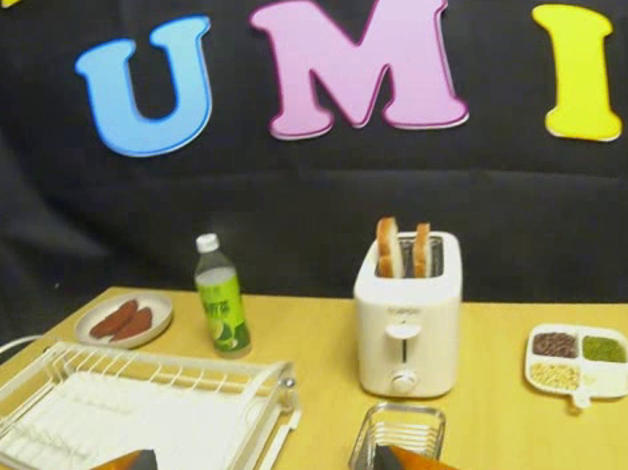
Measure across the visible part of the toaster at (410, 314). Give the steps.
Real size ~ 11.6 cm
Edges: (356, 314), (459, 314)
Apparent size = 459 - 356 = 103 px
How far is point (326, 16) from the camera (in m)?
0.61
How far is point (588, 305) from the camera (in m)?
0.62
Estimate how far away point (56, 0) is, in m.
0.70
